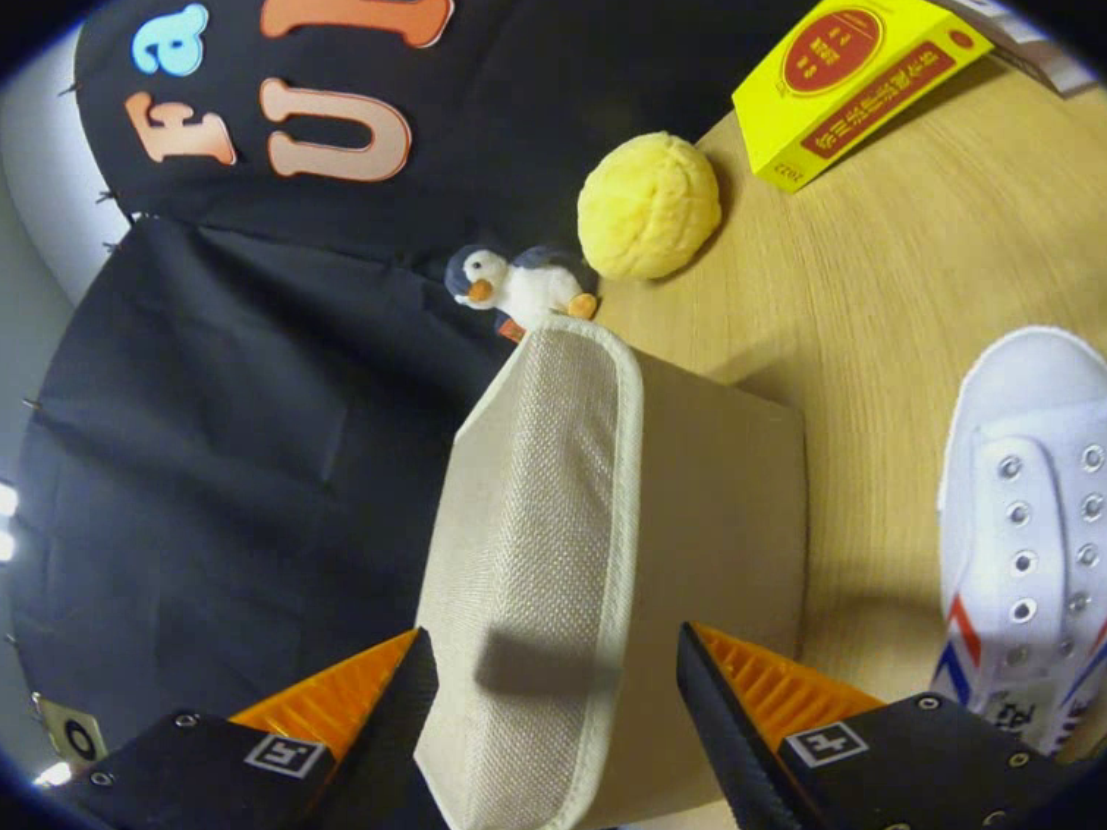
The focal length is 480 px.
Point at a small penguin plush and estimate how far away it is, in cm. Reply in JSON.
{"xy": [531, 286], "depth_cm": 61.9}
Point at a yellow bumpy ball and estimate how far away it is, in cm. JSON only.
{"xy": [648, 195], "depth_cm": 35.8}
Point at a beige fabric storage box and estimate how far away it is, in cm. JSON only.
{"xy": [623, 518], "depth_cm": 16.3}
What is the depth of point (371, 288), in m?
1.022
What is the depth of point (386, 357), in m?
1.073
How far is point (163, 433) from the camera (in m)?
0.802
